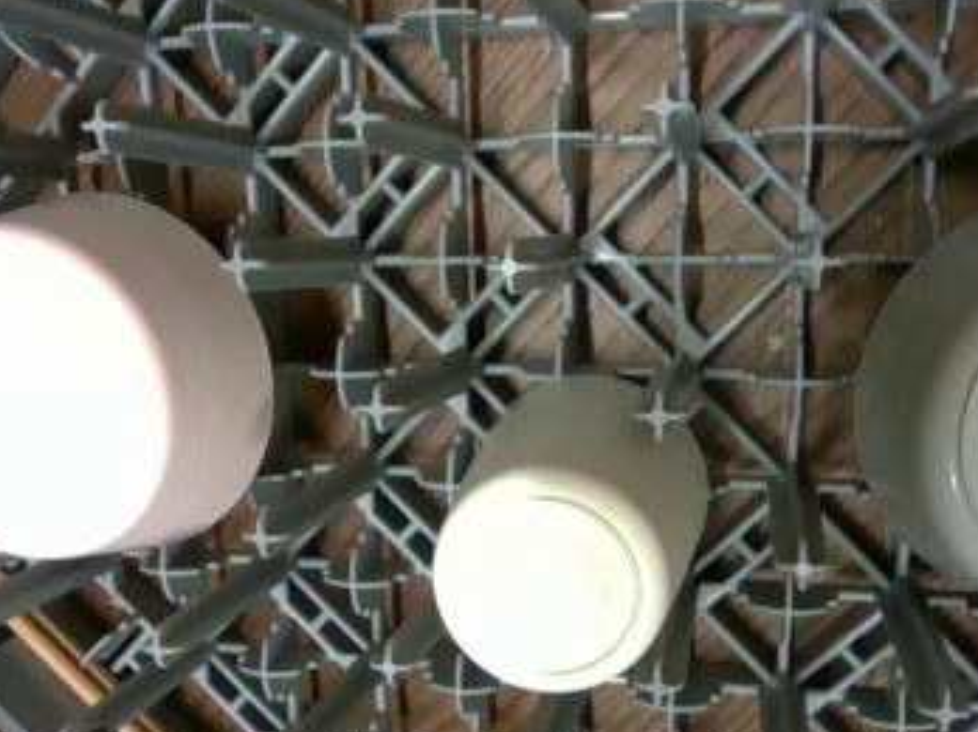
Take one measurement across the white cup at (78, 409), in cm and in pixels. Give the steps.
Physical size ~ 10.1 cm
Opposite edges: (23, 209), (118, 550)
Size in pixels = sqrt((118 - 23)**2 + (550 - 209)**2) = 354 px
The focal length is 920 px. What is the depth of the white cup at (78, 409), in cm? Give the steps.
Distance from the camera = focal length * physical size / size in pixels = 920 * 10.1 / 354 = 26.2 cm
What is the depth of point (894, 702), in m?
0.304
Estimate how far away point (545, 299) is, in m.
0.308
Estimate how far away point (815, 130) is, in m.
0.275
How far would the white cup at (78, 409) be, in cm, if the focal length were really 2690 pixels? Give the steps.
Distance from the camera = focal length * physical size / size in pixels = 2690 * 10.1 / 354 = 76.7 cm
